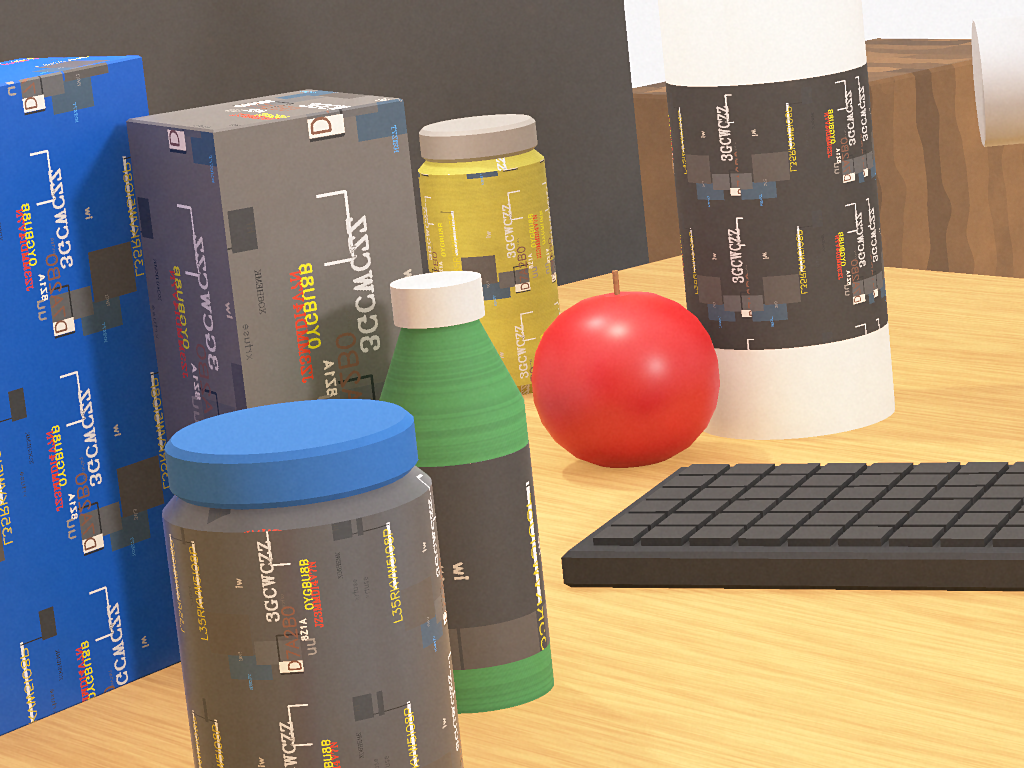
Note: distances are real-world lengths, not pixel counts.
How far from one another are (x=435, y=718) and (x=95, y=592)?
0.888 ft

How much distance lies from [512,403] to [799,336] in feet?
1.187

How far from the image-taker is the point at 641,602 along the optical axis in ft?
3.854

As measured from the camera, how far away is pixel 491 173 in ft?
5.009

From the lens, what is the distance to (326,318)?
1.088 metres

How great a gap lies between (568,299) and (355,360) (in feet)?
2.317

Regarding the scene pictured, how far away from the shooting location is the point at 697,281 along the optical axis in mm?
1415

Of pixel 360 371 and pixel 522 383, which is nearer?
pixel 360 371

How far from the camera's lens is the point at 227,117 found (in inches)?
42.92

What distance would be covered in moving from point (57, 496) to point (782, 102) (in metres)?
0.411

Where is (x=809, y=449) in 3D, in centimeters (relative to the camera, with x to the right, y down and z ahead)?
(12.7, 2.8, 138.2)

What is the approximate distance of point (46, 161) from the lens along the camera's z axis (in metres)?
1.098

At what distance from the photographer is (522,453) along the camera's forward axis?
106.2 centimetres

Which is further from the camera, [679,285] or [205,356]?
[679,285]

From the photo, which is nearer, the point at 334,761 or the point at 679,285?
the point at 334,761

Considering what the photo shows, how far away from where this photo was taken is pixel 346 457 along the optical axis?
0.860 meters

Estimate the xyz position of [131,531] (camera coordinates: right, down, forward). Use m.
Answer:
(-0.133, 0.052, 1.138)
